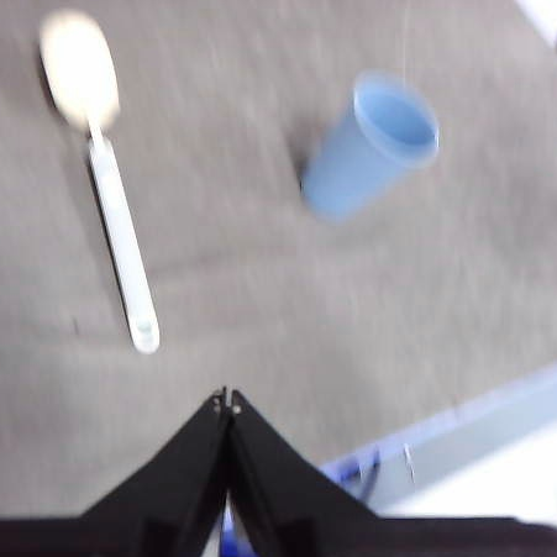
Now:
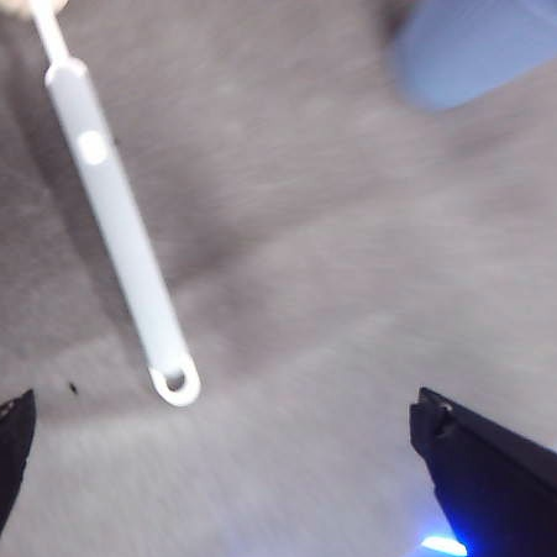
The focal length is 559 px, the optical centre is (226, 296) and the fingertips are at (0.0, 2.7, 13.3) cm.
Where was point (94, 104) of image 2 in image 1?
[118, 174]
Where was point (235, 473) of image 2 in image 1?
[177, 398]
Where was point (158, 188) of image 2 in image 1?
[148, 227]
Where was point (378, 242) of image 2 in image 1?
[284, 281]
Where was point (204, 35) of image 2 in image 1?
[185, 152]
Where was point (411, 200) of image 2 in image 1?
[307, 262]
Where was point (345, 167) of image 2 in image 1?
[267, 237]
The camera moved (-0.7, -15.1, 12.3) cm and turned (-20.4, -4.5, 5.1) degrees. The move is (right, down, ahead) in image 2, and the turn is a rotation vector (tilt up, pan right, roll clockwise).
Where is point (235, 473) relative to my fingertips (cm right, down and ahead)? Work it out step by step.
Same point in image 1: (177, 398)
Lens distortion: small
Without the rotation = (177, 398) rotated by (20.4, 4.5, -5.1) degrees = (222, 199)
Parallax in y = 199 − 473 = -274 px
Pixels from centre = 199 − 296 = -97 px
Depth = (focal length × move down − pixels from centre × move ahead) / parallax = (559 × (-15.1) − (-97) × 12.3) / (-274) = (-8440.9 − (-1193.1)) / (-274) = -7247.8 / (-274) = 26.5 cm
Right of the camera = (x − centre x) × depth / focal length = (235 − 226) × 26.5 / 559 = 0.4 cm
Down from the camera = (y − centre y) × depth / focal length = (473 − 296) × 26.5 / 559 = 8.4 cm
Offset = (right, down, depth) − fingertips = (0.4, 8.4, 26.5) − (0.0, 2.7, 13.3) = (0.4, 5.7, 13.2) cm
Is that point where the fingertips would close? no
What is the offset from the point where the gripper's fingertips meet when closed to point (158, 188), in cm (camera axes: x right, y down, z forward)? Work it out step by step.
Same point in image 1: (148, 227)
Lens distortion: small
Without the rotation = (148, 227) rotated by (20.4, 4.5, -5.1) degrees = (170, 14)
Parallax in y = 14 − 188 = -174 px
Pixels from centre = 14 − 296 = -282 px
Depth = (focal length × move down − pixels from centre × move ahead) / parallax = (559 × (-15.1) − (-282) × 12.3) / (-174) = (-8440.9 − (-3468.6)) / (-174) = -4972.3 / (-174) = 28.6 cm
Right of the camera = (x − centre x) × depth / focal length = (158 − 226) × 28.6 / 559 = -3.5 cm
Down from the camera = (y − centre y) × depth / focal length = (188 − 296) × 28.6 / 559 = -5.5 cm
Offset = (right, down, depth) − fingertips = (-3.5, -5.5, 28.6) − (0.0, 2.7, 13.3) = (-3.5, -8.2, 15.3) cm
Is that point where the fingertips would close? no
